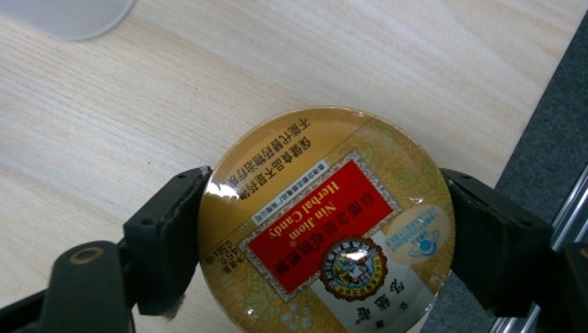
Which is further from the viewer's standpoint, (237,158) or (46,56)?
(46,56)

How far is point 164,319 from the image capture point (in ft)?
0.43

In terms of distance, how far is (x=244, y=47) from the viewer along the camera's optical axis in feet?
0.41

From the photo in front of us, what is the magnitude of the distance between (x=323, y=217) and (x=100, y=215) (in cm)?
10.9

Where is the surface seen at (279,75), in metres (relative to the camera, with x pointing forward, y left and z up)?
(0.126, 0.006, 0.038)

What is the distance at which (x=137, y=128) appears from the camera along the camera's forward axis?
12.7cm

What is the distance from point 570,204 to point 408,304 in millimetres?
936

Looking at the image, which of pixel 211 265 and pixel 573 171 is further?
pixel 573 171

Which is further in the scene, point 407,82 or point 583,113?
point 583,113

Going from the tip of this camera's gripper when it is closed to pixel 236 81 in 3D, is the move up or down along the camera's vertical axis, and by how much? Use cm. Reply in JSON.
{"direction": "up", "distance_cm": 4.2}

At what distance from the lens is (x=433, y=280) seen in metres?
0.07

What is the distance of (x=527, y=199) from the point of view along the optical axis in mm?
752

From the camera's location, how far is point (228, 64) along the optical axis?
0.13m

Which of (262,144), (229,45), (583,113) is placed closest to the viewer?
(262,144)

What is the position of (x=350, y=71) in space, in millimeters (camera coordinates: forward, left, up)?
(126, -24, 39)

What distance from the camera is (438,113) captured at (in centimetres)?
12.6

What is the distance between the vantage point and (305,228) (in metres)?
0.07

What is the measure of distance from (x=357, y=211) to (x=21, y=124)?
5.72 inches

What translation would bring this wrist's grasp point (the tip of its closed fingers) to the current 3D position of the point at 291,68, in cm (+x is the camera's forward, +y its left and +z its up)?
(1.3, 0.9, 4.7)

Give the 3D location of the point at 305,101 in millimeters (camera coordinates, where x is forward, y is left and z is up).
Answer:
(126, -5, 27)

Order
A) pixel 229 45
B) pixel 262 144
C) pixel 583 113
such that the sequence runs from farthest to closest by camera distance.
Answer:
pixel 583 113
pixel 229 45
pixel 262 144

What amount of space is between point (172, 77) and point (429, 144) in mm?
112

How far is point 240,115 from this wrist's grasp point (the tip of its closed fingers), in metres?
0.04

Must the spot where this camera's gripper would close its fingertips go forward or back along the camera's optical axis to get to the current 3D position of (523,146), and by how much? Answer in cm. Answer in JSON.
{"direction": "forward", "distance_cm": 62.8}

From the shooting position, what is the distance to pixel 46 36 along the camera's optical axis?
125 mm

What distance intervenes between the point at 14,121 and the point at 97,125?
0.04 m

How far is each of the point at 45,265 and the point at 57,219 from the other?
2.1cm
